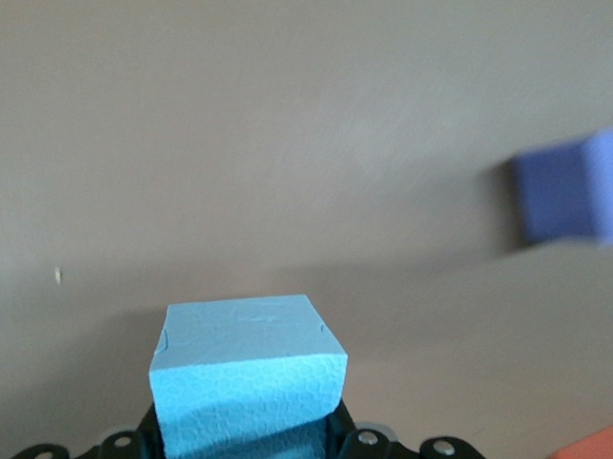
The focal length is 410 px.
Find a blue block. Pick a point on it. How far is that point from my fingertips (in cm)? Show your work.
Where the fingertips would meet: at (251, 400), depth ≈ 16.4 cm
Blue block: at (564, 180), depth ≈ 23.9 cm
Forward = object depth - fingertip depth = 23.9 - 16.4 = 7.5 cm
Right of the fingertips ≈ 18.0 cm
Down from the fingertips ≈ -10.2 cm
Distance = √(forward² + right² + down²) = √(7.5² + 18.0² + (-10.2)²) = 22.0 cm
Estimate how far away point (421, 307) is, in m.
0.278
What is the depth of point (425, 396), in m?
0.284
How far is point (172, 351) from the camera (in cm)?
12.5
